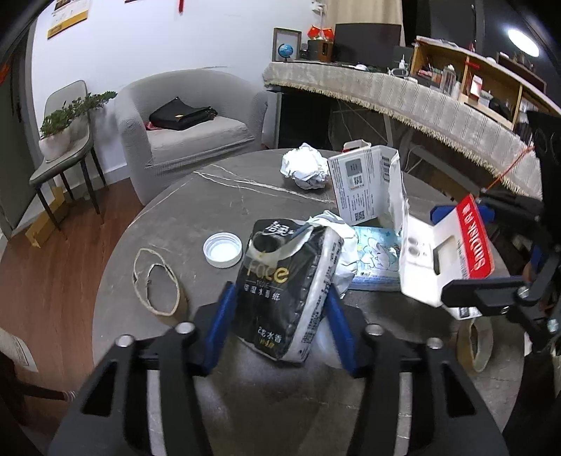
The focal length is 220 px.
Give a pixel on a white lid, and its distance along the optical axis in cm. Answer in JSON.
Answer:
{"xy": [223, 250], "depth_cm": 16.4}

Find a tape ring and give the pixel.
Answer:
(156, 281)

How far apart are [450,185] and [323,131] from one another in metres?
1.065

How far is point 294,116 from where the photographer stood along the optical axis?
4.499ft

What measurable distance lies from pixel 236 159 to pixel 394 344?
0.970 feet

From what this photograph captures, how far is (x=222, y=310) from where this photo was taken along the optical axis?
0.088m

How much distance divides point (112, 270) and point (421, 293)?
0.761ft

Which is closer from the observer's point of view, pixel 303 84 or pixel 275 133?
pixel 303 84

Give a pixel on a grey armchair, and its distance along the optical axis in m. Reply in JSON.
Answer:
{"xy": [201, 140], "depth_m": 0.833}

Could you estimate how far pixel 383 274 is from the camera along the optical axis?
0.147m

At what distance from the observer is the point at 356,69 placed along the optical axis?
0.787m

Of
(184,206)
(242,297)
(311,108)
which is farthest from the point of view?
(311,108)

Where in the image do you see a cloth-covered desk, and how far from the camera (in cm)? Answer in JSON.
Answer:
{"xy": [403, 95], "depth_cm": 62.1}

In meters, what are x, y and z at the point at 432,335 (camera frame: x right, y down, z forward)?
(0.121, 0.081, 0.122)

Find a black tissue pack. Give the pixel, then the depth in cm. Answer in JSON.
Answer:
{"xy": [281, 288], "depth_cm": 10.2}

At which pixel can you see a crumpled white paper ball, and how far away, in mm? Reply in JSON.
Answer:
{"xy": [305, 167], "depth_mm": 224}

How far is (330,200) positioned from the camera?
0.238m

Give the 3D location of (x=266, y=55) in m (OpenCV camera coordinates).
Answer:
(-0.094, -1.299, 1.184)

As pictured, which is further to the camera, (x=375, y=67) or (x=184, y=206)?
(x=375, y=67)

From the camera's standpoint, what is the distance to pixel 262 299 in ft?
0.349

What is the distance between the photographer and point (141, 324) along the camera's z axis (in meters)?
0.118

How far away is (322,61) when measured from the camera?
3.995 ft
